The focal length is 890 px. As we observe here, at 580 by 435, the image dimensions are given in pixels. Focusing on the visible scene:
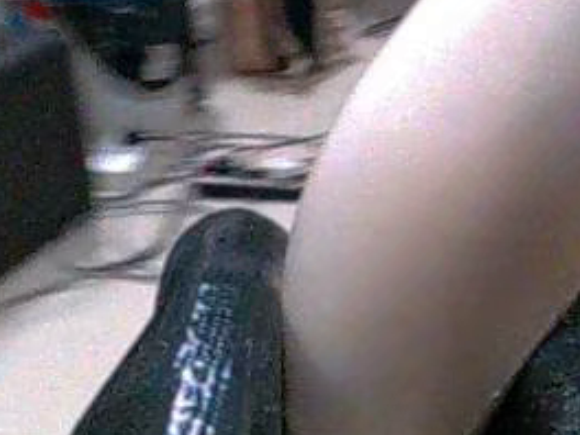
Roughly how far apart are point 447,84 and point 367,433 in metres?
0.028

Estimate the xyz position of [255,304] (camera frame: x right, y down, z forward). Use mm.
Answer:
(-3, 7, 69)

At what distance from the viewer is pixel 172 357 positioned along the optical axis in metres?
0.064

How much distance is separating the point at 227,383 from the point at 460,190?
0.021 m

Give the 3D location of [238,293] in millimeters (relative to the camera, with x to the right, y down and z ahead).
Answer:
(-4, 6, 70)

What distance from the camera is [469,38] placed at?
5.8 cm

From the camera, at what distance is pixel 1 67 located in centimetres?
109.3

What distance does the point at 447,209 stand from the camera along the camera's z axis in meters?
0.060

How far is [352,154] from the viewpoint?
63 millimetres

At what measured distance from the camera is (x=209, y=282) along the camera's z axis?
0.232 ft

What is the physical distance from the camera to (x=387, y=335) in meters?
0.065

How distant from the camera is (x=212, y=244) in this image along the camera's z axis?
76 mm

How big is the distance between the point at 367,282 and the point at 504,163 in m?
0.013

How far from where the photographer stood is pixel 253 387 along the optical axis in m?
0.063

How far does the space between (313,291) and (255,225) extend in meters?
0.017

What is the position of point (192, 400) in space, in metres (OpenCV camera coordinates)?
(-0.007, 0.013, 0.061)
